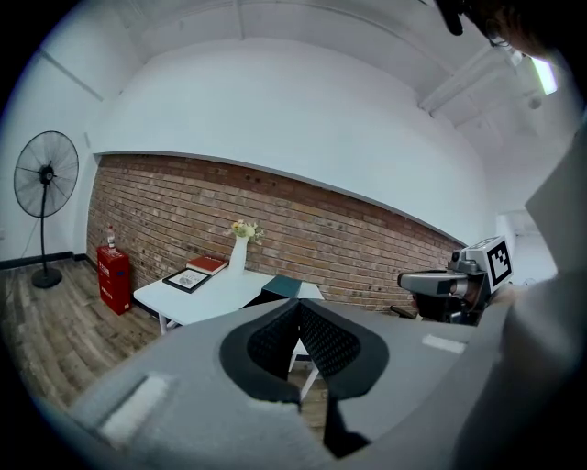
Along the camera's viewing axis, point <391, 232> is 101.6 cm out.
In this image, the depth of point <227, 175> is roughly 89.6 cm.
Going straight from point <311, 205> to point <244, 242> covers 51.1 cm.
